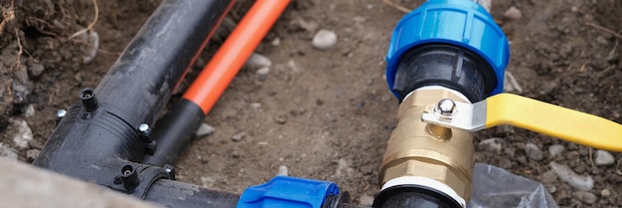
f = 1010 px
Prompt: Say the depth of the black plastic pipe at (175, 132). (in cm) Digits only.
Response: 104.7

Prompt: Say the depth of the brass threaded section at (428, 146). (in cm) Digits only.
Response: 88.8

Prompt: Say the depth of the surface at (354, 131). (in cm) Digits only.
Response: 109.1

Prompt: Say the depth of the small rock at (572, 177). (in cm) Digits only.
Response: 101.6

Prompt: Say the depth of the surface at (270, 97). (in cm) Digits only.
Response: 114.6

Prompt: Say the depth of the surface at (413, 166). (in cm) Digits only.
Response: 88.2

